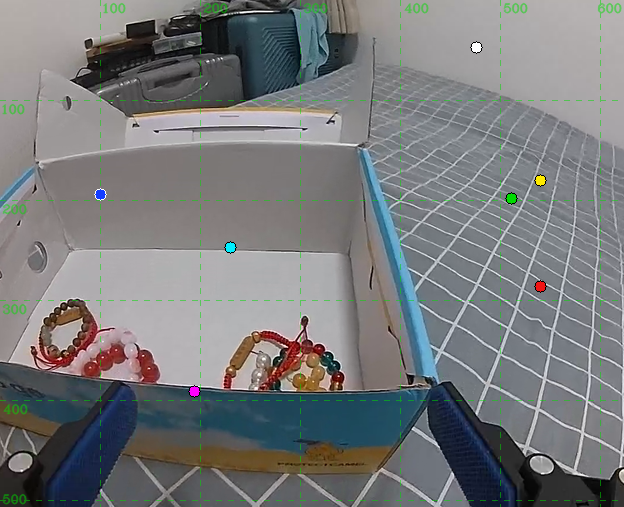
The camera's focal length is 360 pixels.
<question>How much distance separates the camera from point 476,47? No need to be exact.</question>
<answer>around 94 cm</answer>
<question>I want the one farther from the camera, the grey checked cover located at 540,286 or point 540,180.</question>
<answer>point 540,180</answer>
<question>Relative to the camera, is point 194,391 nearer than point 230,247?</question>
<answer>yes</answer>
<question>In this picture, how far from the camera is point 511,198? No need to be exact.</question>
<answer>around 55 cm</answer>
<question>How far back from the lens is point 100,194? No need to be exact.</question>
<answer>around 32 cm</answer>
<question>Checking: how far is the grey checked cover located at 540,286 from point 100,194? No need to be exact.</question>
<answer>around 50 cm</answer>
